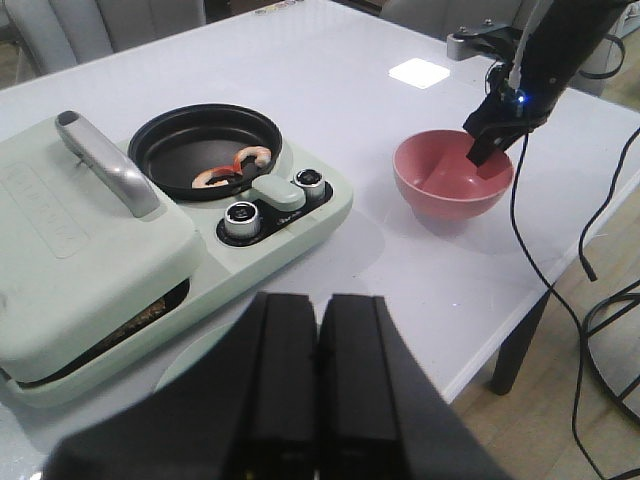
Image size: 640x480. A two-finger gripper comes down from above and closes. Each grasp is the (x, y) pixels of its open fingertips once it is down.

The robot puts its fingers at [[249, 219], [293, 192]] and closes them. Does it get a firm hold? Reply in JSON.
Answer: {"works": true}

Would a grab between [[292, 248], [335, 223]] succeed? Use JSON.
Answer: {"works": false, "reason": "misses"}

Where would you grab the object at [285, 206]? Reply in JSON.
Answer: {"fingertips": [[255, 225], [307, 199]]}

